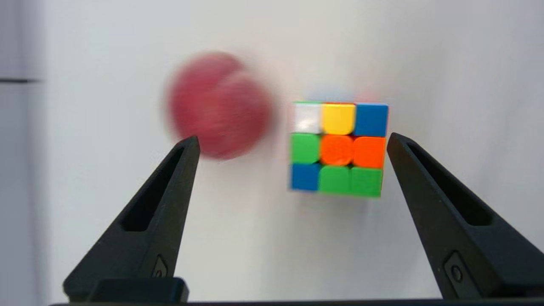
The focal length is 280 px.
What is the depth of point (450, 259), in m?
0.081
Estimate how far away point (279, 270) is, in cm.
25.5
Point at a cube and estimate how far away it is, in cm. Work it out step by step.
Position in the image: (304, 171)
Endpoints: (291, 176), (318, 177)
Size in pixels = √((318 - 291)² + (177 - 176)²) = 27 px
Physical size ≈ 1.6 cm
Distance from the camera = focal length × physical size / size in pixels = 280 × 1.6 / 27 = 16.6 cm
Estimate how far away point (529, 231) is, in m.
0.198
